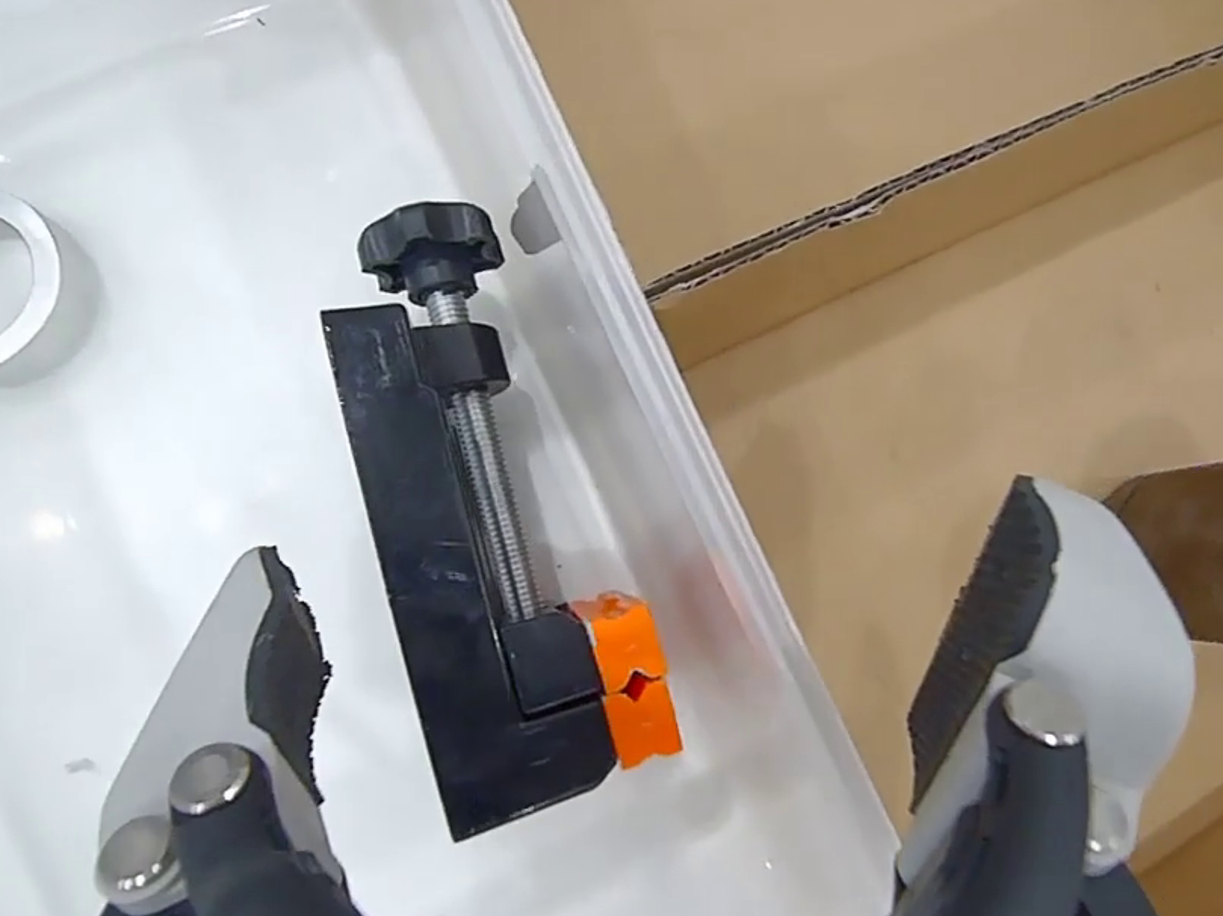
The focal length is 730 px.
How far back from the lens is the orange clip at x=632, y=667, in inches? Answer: The orange clip at x=632, y=667 has a depth from the camera of 5.8 in.
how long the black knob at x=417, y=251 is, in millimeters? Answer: The overall length of the black knob at x=417, y=251 works out to 32 mm.
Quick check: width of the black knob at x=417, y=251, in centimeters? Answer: The black knob at x=417, y=251 measures 1.9 cm across.
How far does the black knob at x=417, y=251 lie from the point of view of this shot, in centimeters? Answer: Seen from the camera, the black knob at x=417, y=251 lies at a depth of 16.4 cm.
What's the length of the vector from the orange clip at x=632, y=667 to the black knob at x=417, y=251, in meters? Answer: distance from the orange clip at x=632, y=667 to the black knob at x=417, y=251 is roughly 0.104 m
